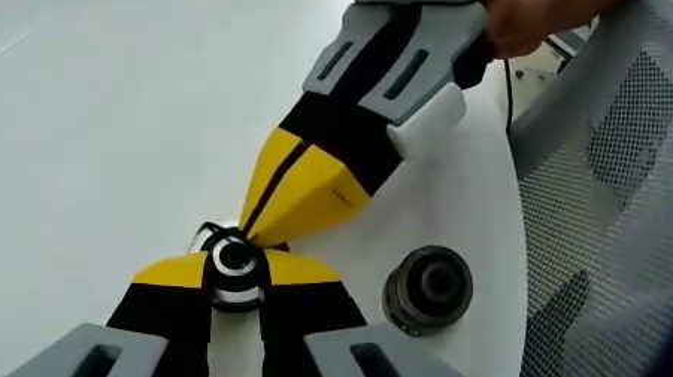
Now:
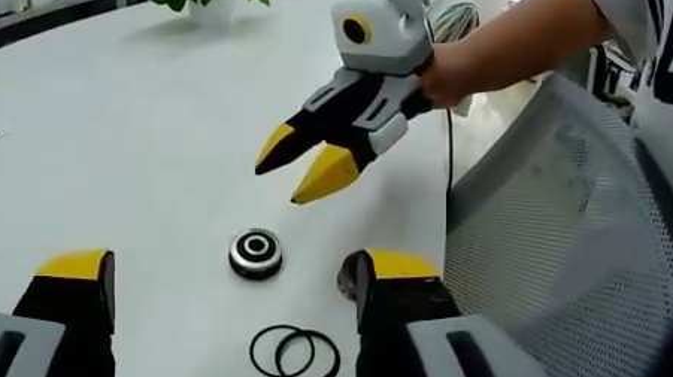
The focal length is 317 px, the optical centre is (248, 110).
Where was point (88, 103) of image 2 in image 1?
[24, 52]
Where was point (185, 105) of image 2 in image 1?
[138, 34]
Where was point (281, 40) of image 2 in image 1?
out of view
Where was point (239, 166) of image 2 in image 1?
[208, 110]
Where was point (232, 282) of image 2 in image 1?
hidden
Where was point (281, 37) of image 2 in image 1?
out of view
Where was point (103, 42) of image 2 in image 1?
out of view
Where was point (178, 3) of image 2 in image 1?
out of view
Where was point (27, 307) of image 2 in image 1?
on the gripper
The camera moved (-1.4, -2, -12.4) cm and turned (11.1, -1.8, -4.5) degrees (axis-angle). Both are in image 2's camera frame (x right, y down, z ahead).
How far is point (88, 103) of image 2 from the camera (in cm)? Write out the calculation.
Same point in image 1: (24, 52)
Lens distortion: too large to triangulate
Estimated depth ≈ 48.1 cm
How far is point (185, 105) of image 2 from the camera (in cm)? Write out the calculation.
Same point in image 1: (138, 34)
Lens distortion: too large to triangulate
Estimated depth ≈ 47.9 cm
